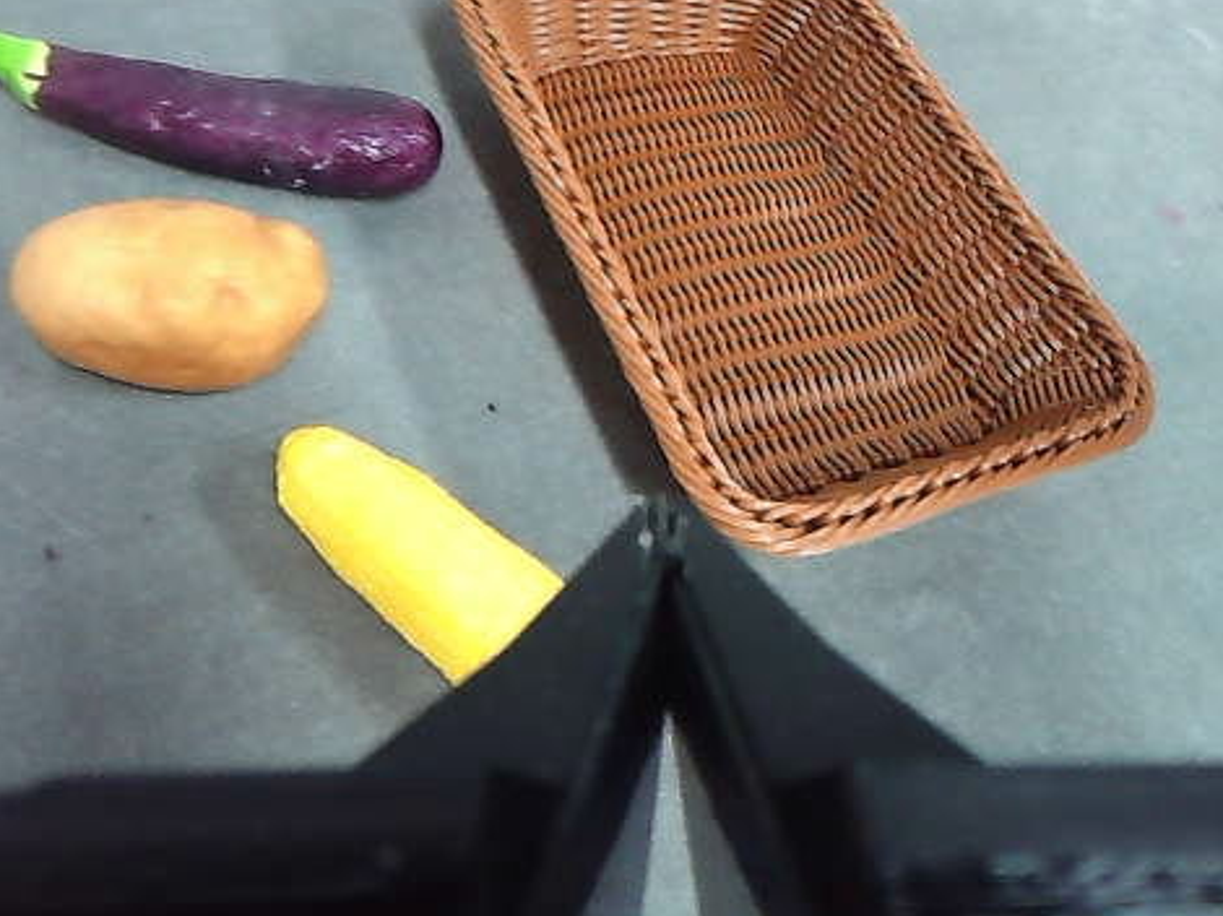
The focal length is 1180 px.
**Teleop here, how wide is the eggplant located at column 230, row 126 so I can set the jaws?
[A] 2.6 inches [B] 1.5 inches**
B

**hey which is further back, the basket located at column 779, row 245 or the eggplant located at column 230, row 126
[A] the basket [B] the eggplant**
A

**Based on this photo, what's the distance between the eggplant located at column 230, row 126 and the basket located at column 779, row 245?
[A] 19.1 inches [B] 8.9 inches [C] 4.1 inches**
B

